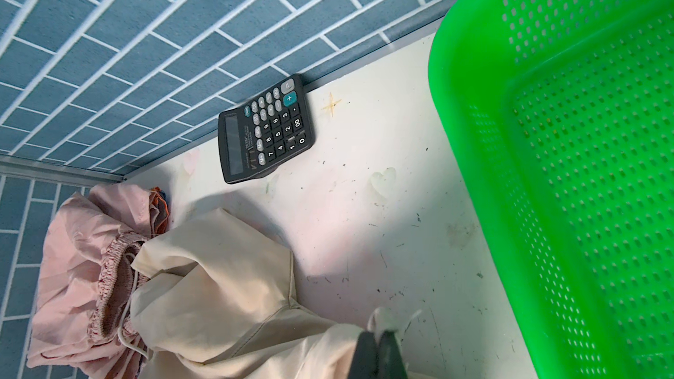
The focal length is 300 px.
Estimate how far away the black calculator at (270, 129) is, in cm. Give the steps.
Physical span ≈ 14.8 cm
Edge pixels: (219, 156), (307, 110)
Apparent span = √((307 - 219)² + (156 - 110)²) = 99 px
Distance = focal length · physical span / apparent span = 300 · 14.8 / 99 = 44.8 cm
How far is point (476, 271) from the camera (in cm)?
27.7
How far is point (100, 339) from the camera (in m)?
0.464
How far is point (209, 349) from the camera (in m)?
0.306
